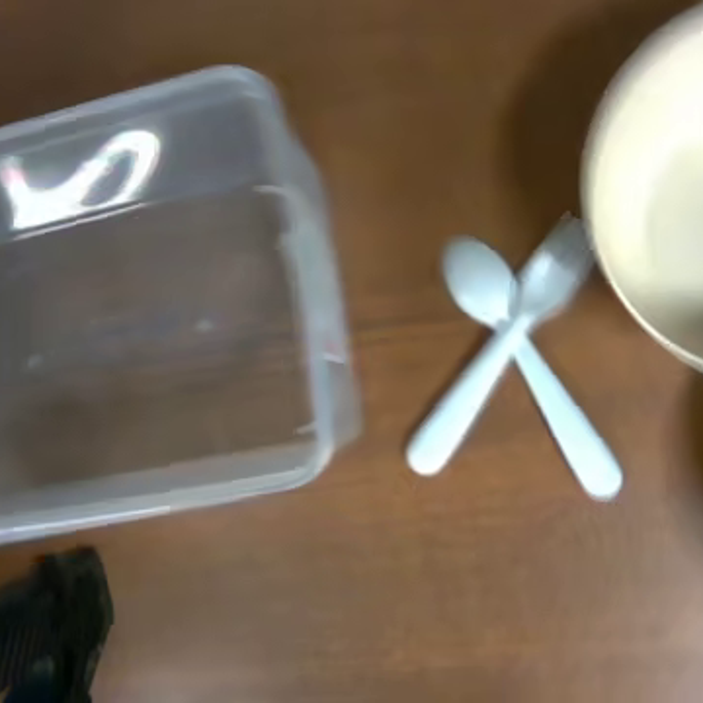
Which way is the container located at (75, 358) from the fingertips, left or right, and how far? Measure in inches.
8.5in to the left.
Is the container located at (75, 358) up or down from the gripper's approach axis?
Down.
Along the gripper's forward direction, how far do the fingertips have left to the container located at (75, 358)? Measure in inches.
11.2in.
